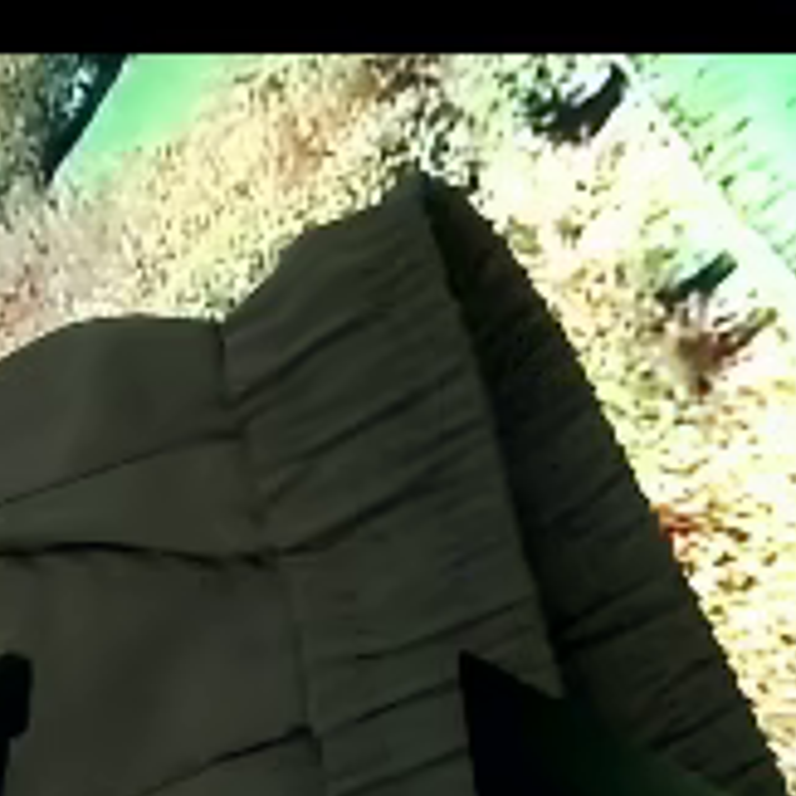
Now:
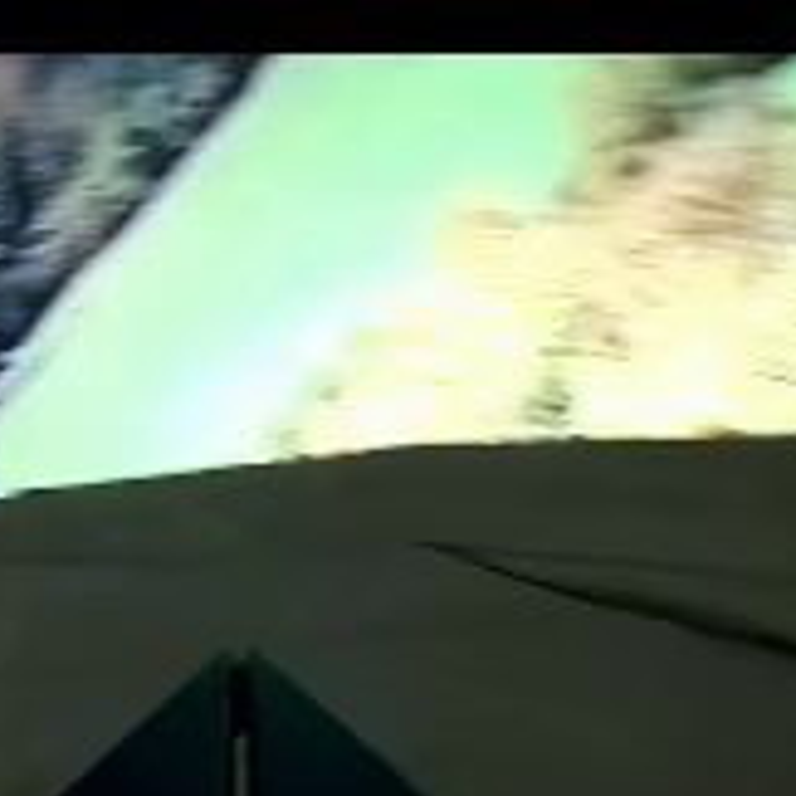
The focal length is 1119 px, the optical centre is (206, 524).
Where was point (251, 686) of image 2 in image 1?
on the gripper
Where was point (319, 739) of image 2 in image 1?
on the gripper
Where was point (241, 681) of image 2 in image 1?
on the gripper
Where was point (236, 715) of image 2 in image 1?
on the gripper
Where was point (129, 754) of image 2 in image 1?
on the gripper
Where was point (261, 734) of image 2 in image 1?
on the gripper
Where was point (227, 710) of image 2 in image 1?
on the gripper
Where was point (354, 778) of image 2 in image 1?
on the gripper
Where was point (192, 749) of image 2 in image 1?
on the gripper
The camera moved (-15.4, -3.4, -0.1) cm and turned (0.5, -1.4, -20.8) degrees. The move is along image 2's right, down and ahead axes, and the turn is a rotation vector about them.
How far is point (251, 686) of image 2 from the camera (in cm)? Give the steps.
Match in image 1: it moves with the camera, so can't triangulate
Depth: about 18.0 cm
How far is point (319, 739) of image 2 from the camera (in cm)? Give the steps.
Match in image 1: it moves with the camera, so can't triangulate
Depth: about 15.8 cm
